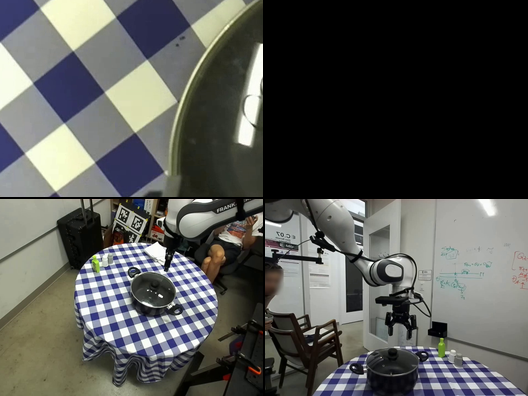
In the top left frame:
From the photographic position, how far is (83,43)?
41.6 cm

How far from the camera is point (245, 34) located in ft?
0.920

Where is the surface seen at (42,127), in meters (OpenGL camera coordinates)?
(-0.073, -0.025, -0.436)

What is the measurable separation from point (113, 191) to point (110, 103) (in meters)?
0.076

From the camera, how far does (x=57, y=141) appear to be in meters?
0.435

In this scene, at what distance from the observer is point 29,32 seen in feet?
1.399

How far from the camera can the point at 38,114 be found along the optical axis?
435 millimetres

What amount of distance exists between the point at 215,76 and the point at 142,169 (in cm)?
15.4

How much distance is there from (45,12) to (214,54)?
0.184 meters

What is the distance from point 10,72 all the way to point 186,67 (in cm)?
14.5

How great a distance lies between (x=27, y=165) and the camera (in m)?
0.445

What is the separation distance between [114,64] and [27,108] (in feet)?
0.276

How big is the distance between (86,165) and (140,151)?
0.159 ft

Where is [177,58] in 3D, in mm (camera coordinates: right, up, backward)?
(37, 32, -399)

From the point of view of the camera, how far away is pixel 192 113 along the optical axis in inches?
11.57

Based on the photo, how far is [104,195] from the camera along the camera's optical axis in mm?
431

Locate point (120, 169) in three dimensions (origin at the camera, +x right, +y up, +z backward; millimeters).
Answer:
(-9, -60, -424)

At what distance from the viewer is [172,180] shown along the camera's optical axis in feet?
0.483
